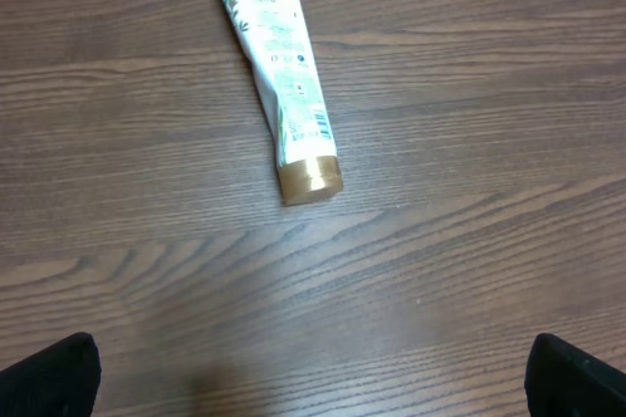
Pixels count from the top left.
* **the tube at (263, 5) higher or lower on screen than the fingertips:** Higher.
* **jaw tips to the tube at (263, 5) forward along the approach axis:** 11.8 inches.
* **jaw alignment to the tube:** 1.4 inches to the left, 3.1 inches up.
